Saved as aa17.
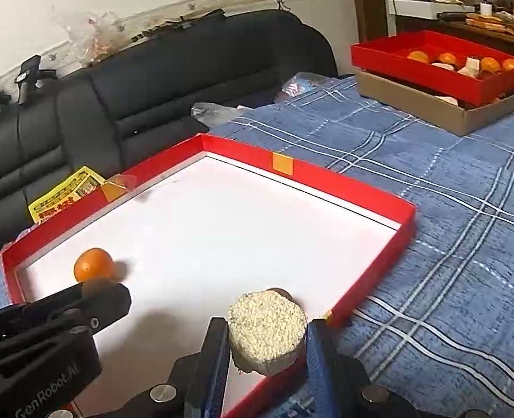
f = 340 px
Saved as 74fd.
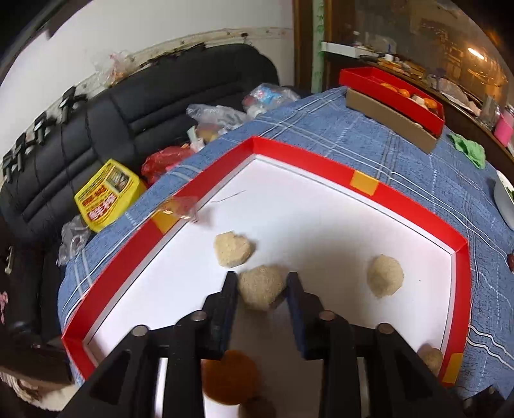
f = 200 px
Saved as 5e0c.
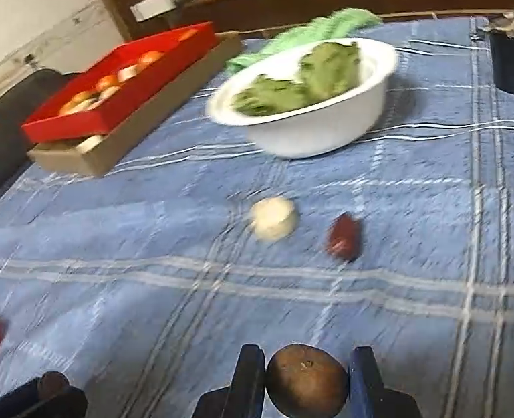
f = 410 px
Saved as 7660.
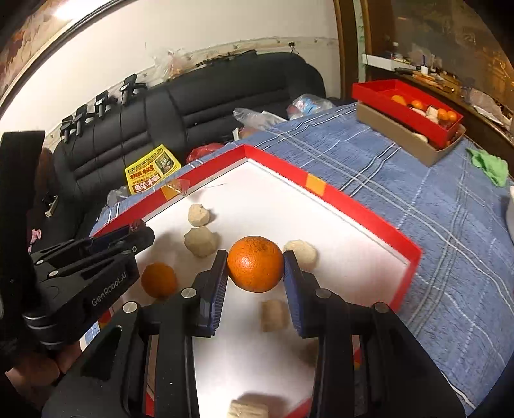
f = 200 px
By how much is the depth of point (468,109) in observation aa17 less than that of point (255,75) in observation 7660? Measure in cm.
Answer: 56.7cm
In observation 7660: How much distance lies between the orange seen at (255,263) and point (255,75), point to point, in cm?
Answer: Approx. 112.3cm
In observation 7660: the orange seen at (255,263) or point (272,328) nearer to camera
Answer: The orange seen at (255,263)
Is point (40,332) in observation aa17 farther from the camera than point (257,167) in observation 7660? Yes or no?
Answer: No
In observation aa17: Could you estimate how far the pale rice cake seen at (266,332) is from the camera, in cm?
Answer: Approx. 11.1cm
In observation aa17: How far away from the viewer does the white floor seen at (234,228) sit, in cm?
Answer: Approx. 28.0cm
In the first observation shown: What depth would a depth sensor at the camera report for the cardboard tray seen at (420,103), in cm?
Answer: Approx. 40.8cm
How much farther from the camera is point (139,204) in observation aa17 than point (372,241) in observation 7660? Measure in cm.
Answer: 16.7cm
